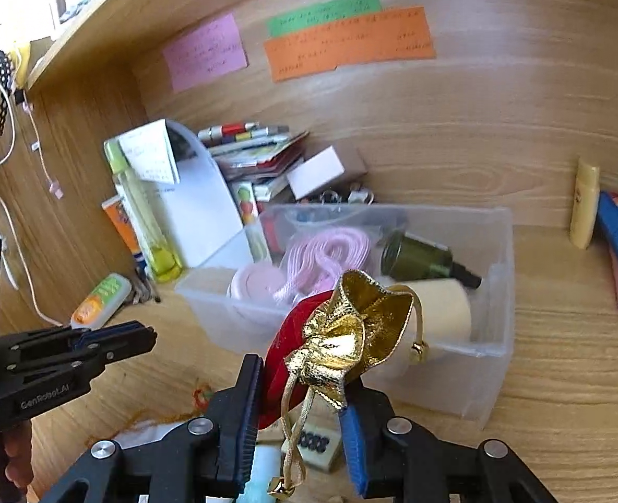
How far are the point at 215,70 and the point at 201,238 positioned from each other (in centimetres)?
25.0

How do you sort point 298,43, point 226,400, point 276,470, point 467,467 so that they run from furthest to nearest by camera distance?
point 298,43 > point 276,470 > point 226,400 > point 467,467

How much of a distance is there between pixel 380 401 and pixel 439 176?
34.8cm

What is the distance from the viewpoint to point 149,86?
45.6 cm

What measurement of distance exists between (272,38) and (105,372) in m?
0.455

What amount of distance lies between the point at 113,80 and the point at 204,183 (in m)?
0.302

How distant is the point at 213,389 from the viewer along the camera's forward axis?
0.810ft

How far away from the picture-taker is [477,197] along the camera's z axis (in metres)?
0.362

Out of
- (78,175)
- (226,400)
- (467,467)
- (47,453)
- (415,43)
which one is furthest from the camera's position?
(78,175)

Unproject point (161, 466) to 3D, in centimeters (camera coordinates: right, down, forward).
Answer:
(-3.3, 4.8, 5.5)

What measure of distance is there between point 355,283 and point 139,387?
27.5cm

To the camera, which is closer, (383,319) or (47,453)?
(383,319)

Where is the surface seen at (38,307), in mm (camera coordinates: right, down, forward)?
(-378, 67, 326)

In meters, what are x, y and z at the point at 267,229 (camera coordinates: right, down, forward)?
(-0.047, -0.025, 0.367)

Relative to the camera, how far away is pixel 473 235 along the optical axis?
0.872 feet

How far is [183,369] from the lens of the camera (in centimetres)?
27.5

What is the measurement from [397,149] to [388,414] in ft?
1.164

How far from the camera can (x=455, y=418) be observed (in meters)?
0.177

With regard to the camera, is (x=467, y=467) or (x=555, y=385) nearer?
(x=467, y=467)

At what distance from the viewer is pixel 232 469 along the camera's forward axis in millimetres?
61

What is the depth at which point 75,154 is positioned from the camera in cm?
37.6

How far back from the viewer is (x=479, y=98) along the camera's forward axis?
0.983 feet

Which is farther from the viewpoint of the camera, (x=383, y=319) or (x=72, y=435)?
(x=72, y=435)
